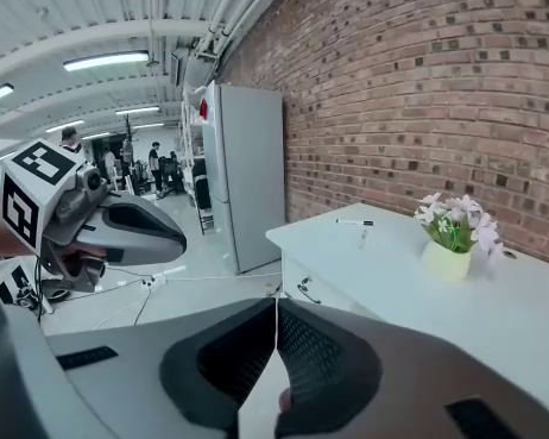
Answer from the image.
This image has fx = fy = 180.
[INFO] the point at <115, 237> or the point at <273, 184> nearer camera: point at <115, 237>
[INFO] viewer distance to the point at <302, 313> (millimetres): 85
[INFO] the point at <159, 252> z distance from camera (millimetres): 161
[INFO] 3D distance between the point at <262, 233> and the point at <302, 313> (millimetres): 1565
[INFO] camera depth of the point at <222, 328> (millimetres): 69
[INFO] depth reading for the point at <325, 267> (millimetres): 472
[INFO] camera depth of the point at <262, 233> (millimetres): 1643
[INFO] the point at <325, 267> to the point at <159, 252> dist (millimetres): 411
